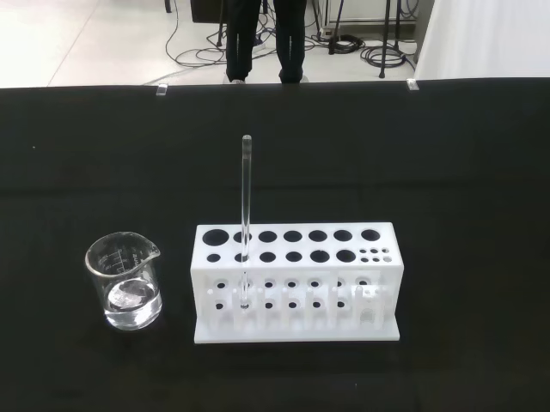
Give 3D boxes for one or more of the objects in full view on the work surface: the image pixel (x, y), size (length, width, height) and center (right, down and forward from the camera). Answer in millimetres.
white test tube rack: [324, 281], [224, 98, 90], [24, 88, 600] mm
glass beaker: [119, 264], [71, 68, 101], [-165, 87, 595] mm

